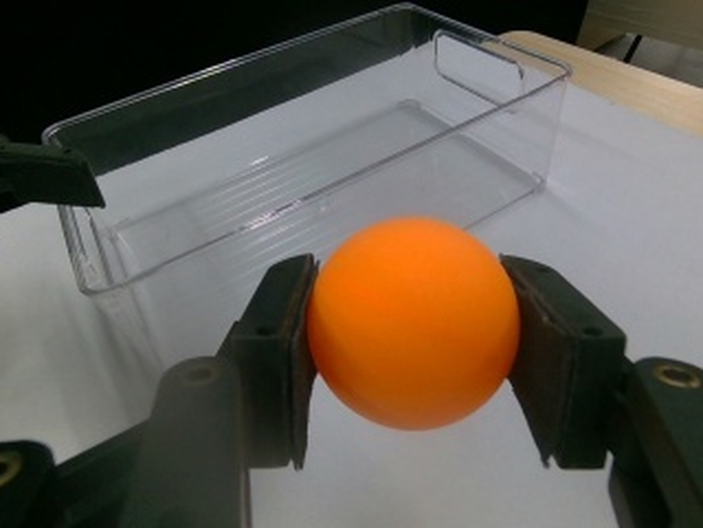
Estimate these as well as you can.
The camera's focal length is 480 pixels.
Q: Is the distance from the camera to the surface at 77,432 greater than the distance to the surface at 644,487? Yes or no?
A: Yes
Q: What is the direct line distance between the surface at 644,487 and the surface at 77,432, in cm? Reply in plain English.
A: Close to 23.9 cm.
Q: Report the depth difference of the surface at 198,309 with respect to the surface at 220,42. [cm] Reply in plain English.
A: Depth difference is -50.2 cm.
